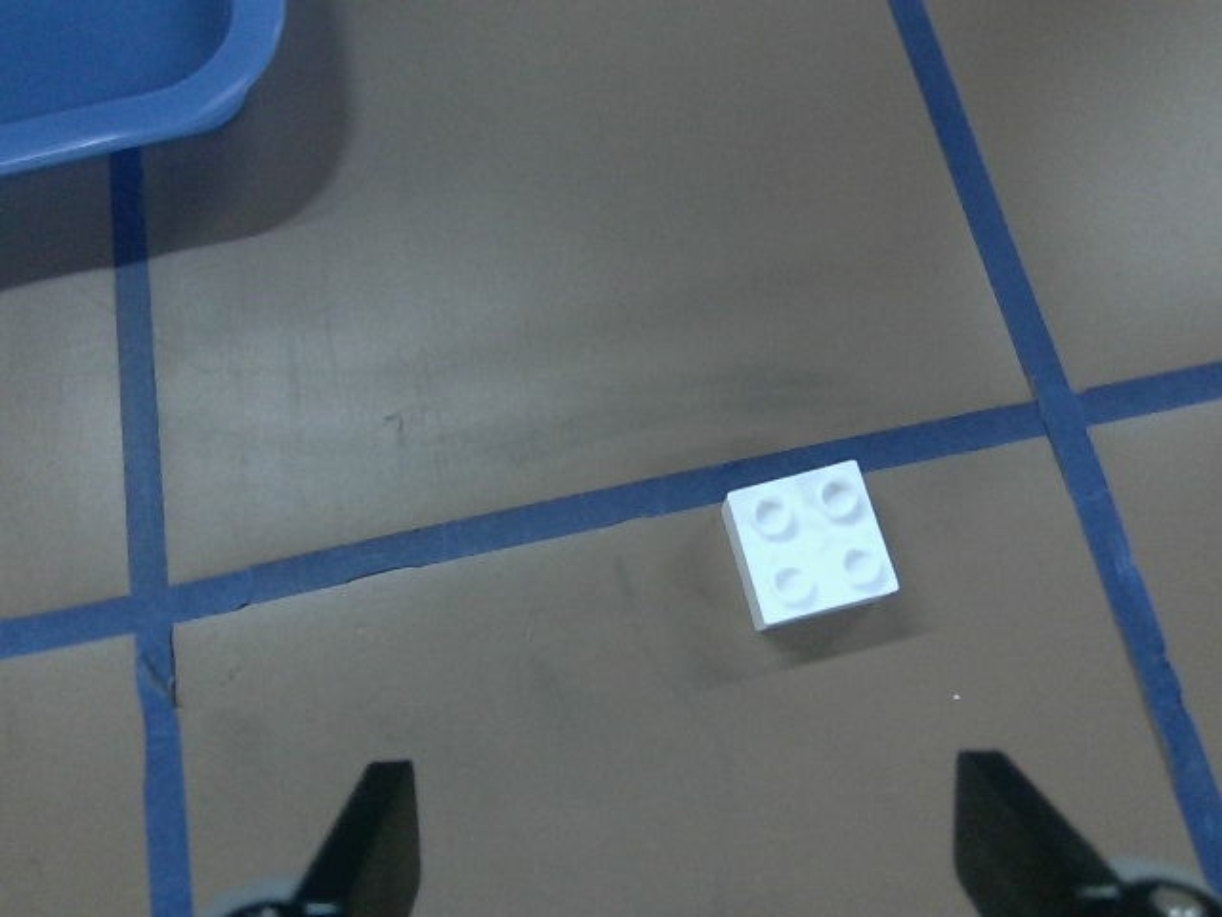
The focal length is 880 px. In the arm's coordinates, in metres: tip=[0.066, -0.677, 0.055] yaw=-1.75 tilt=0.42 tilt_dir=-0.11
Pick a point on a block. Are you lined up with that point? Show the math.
Block: at (808, 545)
Spot straight below the gripper: (676, 777)
Error right in the picture ≈ 0.033 m
Error up in the picture ≈ 0.051 m
Picture right, in the arm's axes = (cos(yaw), sin(yaw)) = (cos(-1.75), sin(-1.75)) = (-0.178, -0.984)
Picture up, in the arm's axes = (-sin(yaw), cos(yaw)) = (0.984, -0.178)
Move = error right × picture right + error up × picture up = 0.033 × (-0.178, -0.984) + 0.051 × (0.984, -0.178) = (0.044, -0.042) m
Target = tip + move = (0.066, -0.677) + (0.044, -0.042) = (0.110, -0.719) m
Distance to move = √(0.044² + (-0.042)²) = 0.061 m
Lined up (within 0.02 m)? 0.061 ≥ 0.02, so no
